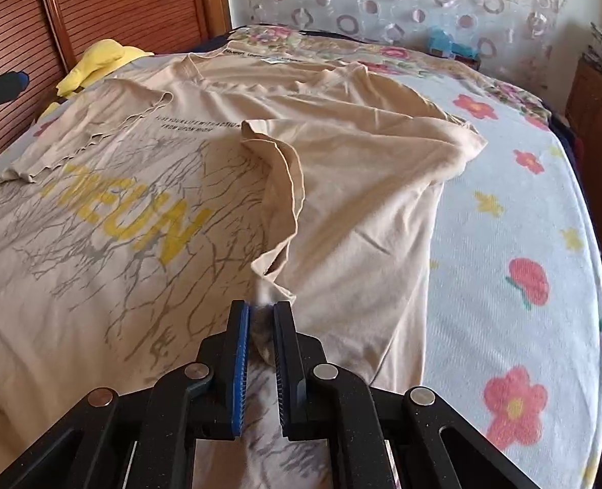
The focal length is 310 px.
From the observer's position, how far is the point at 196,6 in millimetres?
1014

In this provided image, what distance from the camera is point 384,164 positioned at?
0.213 m

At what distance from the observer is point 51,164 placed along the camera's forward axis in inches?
9.40

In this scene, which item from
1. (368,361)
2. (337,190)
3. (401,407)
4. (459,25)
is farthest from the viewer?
(459,25)

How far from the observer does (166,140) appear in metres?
0.251

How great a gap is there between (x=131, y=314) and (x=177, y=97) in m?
0.262

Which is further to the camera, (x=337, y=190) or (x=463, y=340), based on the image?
(x=337, y=190)

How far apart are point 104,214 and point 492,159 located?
0.326 metres

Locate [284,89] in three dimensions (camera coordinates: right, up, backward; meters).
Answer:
(-0.013, 0.159, -0.298)

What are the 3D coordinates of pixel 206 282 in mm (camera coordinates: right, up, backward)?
(-50, -20, -161)

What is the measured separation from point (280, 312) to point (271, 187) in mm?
97

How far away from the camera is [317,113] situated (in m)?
0.263

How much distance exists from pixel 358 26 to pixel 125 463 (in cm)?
215.0

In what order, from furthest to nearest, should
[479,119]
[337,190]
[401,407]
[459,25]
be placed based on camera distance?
[459,25], [479,119], [337,190], [401,407]

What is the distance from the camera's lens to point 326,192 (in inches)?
7.81

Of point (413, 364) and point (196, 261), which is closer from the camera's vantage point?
point (413, 364)

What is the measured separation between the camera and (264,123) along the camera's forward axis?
23.3 cm

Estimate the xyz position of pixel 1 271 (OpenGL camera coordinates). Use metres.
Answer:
(-0.220, -0.023, -0.155)

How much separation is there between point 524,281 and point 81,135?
1.376 feet

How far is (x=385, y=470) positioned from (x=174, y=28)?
1389 mm

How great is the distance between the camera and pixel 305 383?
8.2 cm

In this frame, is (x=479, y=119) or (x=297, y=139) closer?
(x=297, y=139)

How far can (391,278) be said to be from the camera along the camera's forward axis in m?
0.165
